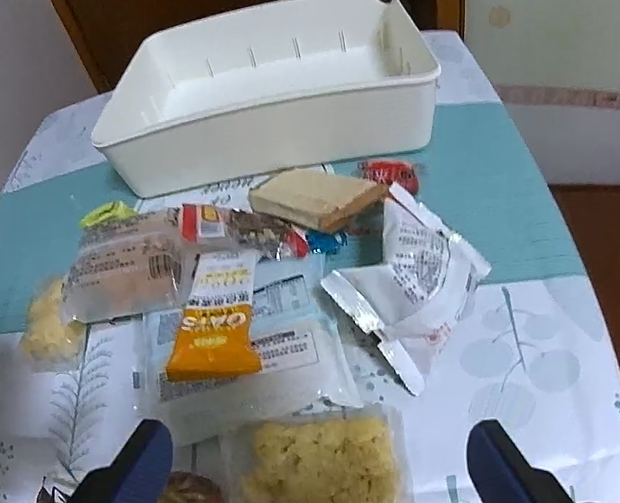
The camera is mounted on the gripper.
camera to the yellow crisp cake located at (x=325, y=468) distance pls 21.5 centimetres
What's the z-distance of pixel (x=606, y=419) from the camera? 22.1 centimetres
What's the depth of pixel (x=367, y=483) in this frame? 20.6 centimetres
In this picture, how far from the camera is pixel (x=556, y=150)? 108.6 centimetres
Please tell me the depth of pixel (x=484, y=484) as seen from the camera. 9.2 centimetres
